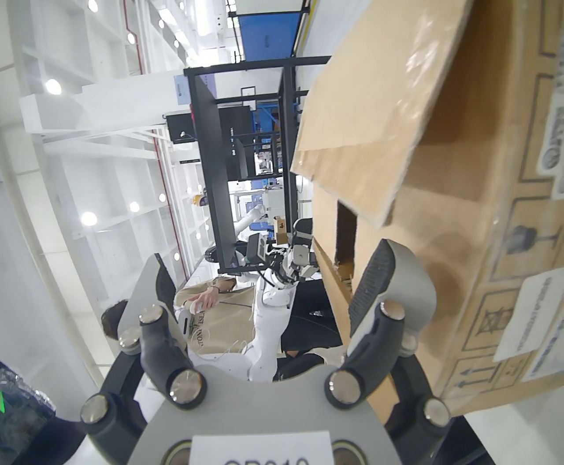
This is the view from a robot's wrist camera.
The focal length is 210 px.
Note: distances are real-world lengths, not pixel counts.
- How far is the spot at pixel [403, 352] to the spot at pixel [57, 429]?
- 61.1 centimetres.
- Measured from the camera, is the spot at pixel [120, 69] farther than the spot at pixel [386, 330]? Reply YES or NO.
- YES.
- Which is at a greater distance from the camera, the spot at pixel [111, 334] or the spot at pixel [403, 352]?
- The spot at pixel [111, 334].
- What's the spatial distance between the spot at pixel [478, 400] and the spot at pixel [111, 334]?
- 133.4 centimetres.
- How far away from the viewer does the spot at pixel [478, 400] sit?
- 11.4 centimetres.
- Find the depth of the spot at pixel [57, 429].
- 34.4 centimetres.
- What's the z-distance of the spot at pixel [215, 139] from the camera?
- 94.0 centimetres.
